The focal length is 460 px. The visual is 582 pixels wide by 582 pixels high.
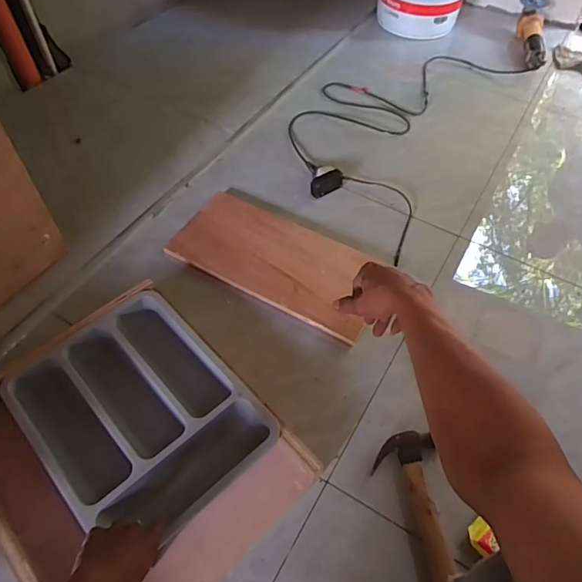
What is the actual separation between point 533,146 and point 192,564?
1.198m

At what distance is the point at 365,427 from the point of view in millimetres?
754

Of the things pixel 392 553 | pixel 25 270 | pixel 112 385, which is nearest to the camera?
pixel 392 553

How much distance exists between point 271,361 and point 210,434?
15.9 cm

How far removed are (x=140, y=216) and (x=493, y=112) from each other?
3.252 ft

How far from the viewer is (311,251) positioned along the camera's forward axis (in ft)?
3.073

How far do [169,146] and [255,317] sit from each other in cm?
52.6

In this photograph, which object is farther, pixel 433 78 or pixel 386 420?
pixel 433 78

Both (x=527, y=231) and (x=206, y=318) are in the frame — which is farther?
(x=527, y=231)

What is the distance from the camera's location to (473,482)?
12.14 inches

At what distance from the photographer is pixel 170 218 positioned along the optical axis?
38.70 inches

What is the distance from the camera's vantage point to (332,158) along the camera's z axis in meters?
1.133

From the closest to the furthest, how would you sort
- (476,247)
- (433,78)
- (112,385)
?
1. (112,385)
2. (476,247)
3. (433,78)

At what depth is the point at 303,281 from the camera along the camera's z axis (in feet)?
2.955

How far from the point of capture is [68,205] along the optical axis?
0.922 meters

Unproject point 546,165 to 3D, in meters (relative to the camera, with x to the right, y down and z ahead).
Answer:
(0.634, -0.311, 1.124)

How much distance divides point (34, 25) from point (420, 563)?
1418mm

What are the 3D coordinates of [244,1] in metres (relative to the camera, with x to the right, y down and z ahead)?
(-0.165, -1.039, 1.681)

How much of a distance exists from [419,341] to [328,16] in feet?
5.538

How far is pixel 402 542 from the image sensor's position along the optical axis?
64.8 centimetres

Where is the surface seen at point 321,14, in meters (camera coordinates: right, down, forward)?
(0.116, -1.034, 1.738)

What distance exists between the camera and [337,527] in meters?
0.663

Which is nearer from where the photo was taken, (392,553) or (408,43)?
(392,553)
